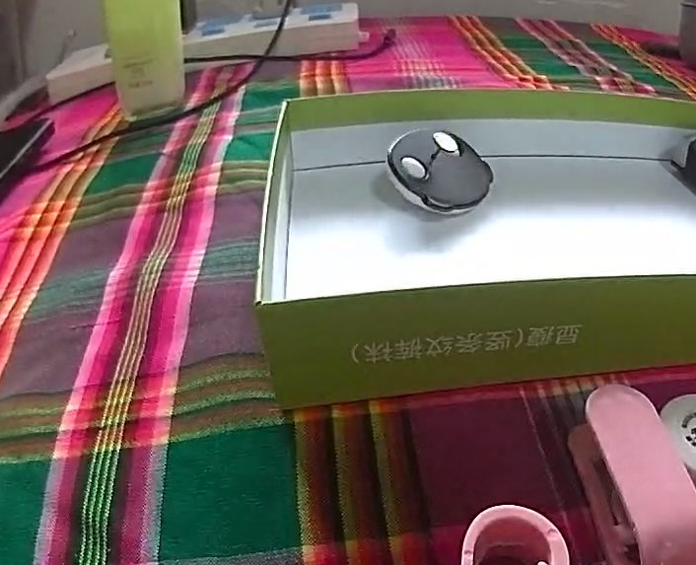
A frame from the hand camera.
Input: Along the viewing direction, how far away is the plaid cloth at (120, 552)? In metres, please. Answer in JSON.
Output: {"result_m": 0.133}
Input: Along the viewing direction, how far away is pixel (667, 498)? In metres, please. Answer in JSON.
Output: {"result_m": 0.105}
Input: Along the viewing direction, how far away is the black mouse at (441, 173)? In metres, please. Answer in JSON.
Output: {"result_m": 0.229}
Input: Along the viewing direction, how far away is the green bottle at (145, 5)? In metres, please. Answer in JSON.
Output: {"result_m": 0.332}
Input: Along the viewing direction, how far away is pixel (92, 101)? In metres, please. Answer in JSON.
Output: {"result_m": 0.433}
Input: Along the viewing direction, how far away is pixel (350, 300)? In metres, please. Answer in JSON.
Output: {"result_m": 0.139}
